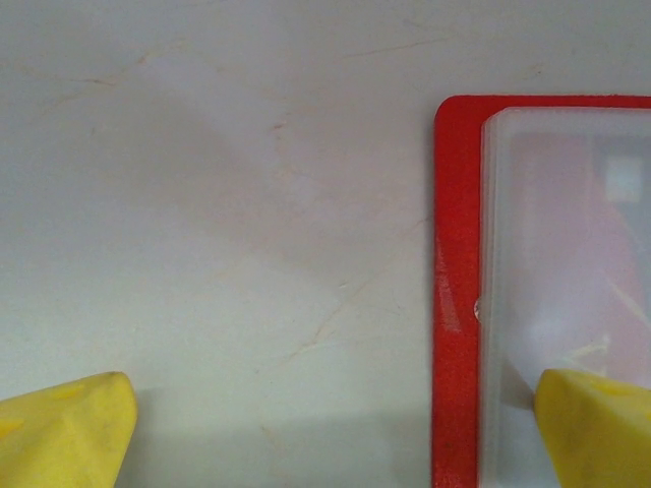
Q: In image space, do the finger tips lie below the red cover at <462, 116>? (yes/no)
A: Yes.
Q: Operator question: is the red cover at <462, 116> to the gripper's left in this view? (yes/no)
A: No.
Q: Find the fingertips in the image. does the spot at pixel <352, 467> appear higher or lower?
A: In the image, the spot at pixel <352, 467> appears lower than the fingertips.
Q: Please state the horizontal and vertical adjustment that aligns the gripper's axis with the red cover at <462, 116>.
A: Shift 1.3 inches to the right and 2.2 inches up.
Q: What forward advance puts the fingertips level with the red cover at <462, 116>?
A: 1.6 inches in the pointing direction.
